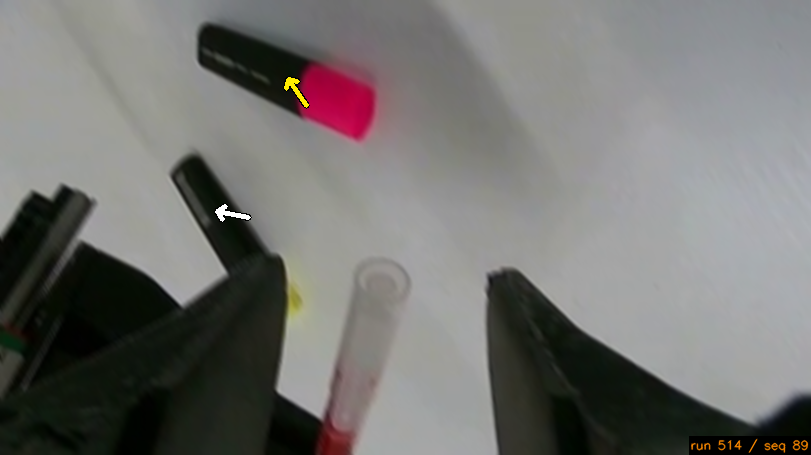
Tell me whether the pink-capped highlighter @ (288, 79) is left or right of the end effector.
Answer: Left.
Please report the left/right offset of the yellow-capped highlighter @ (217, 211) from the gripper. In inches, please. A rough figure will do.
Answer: Left 4 inches.
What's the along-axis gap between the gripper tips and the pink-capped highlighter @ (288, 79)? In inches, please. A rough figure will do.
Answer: 7 inches.
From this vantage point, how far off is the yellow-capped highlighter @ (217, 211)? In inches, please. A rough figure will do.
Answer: 17 inches.
